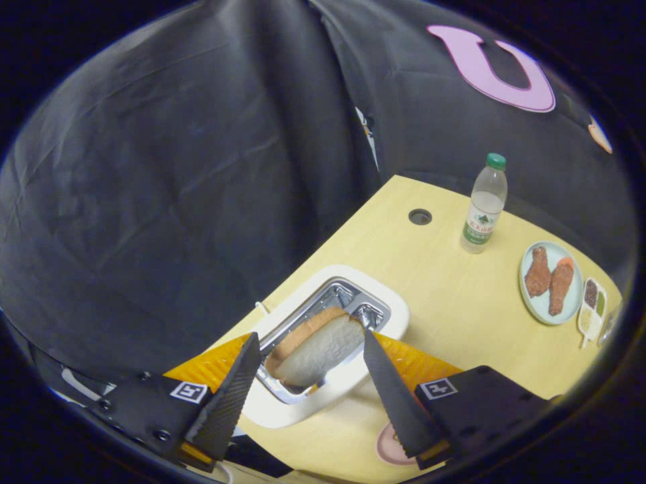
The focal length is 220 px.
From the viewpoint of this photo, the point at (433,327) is 29.9cm away.
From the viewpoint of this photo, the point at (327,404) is 13.5cm away.
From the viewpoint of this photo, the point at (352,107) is 51.7cm away.
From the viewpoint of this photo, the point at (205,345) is 63.0cm away.
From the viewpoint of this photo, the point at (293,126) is 47.8cm away.
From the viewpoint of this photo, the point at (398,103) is 44.9cm away.
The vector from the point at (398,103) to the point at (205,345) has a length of 106.6cm.
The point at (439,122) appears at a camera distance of 42.7cm.
